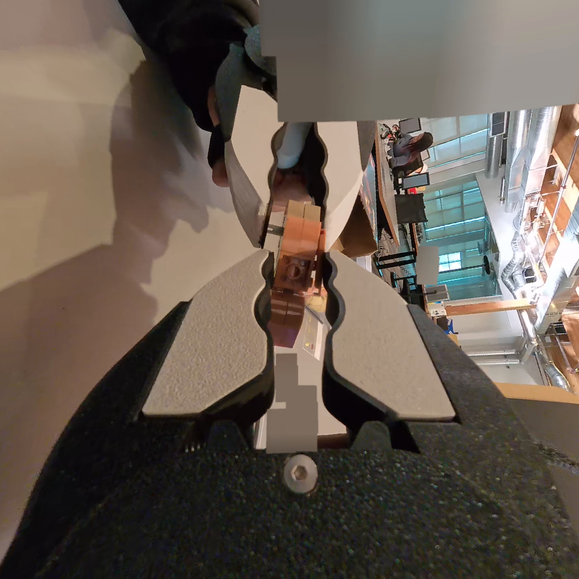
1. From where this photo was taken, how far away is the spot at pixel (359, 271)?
Its depth is about 4.3 inches.
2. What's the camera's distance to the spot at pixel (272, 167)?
The camera is 5.8 inches from the spot at pixel (272, 167).
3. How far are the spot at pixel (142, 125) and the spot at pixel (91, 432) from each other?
Roughly 8.7 inches in a straight line.
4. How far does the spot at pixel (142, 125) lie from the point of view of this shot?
Depth: 8.3 inches.
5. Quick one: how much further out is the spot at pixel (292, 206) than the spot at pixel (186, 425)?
The spot at pixel (292, 206) sits 3.0 inches further back.
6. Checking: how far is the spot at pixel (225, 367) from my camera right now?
The depth is 2.9 inches.
